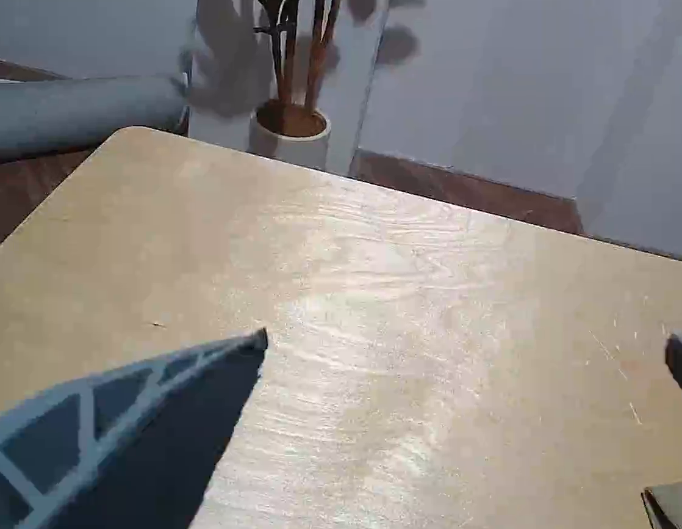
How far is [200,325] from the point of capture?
0.38 m

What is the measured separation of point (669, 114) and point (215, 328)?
165.0 centimetres

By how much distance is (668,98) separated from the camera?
1.54 m

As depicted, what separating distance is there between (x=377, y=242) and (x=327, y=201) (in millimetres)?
58

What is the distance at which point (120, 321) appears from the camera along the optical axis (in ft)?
1.21

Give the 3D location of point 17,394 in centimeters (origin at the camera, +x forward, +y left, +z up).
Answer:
(32.2, 16.6, -6.7)

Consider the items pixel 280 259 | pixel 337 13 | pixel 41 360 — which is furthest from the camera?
pixel 337 13

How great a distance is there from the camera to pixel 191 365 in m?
0.10

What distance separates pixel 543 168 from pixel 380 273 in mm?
1706

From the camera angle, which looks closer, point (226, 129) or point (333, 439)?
point (333, 439)

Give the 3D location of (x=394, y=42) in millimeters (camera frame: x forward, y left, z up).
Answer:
(1769, -144, 677)

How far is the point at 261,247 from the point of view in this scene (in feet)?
1.42

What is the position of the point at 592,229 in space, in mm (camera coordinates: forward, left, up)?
(1875, -825, 98)

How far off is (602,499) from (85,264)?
340mm

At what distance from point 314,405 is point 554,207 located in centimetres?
180.6

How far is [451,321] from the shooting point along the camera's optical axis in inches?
16.00

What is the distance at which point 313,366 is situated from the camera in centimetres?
36.4

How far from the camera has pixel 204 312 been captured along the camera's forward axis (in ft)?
1.25

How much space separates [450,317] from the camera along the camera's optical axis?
0.41 meters

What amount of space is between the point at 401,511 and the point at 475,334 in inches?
5.30

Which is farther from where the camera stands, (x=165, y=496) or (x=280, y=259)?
(x=280, y=259)

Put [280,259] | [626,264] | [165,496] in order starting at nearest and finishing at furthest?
[165,496]
[280,259]
[626,264]

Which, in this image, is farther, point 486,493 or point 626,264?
point 626,264
